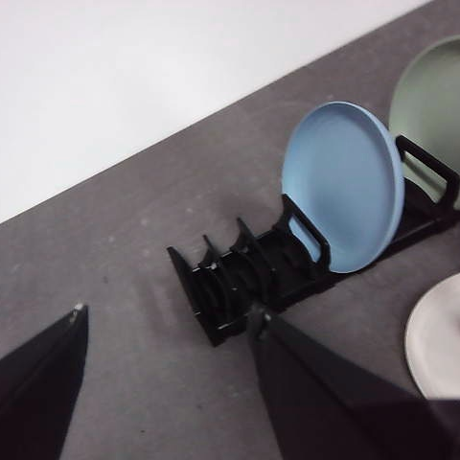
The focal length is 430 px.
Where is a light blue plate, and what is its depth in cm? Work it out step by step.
Position in the image: (341, 174)
Edges: (307, 115), (387, 246)
Span in the image = √((387 - 307)² + (246 - 115)²) = 153 px
True span ≈ 18.2 cm
Distance = focal length · true span / span in the image = 430 · 18.2 / 153 = 51.2 cm
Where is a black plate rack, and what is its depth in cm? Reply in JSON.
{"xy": [259, 280], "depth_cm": 56.7}
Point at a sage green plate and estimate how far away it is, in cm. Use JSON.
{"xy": [428, 110], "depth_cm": 55.3}
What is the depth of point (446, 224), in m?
0.542
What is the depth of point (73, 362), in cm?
11.4
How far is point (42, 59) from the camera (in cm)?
72.9
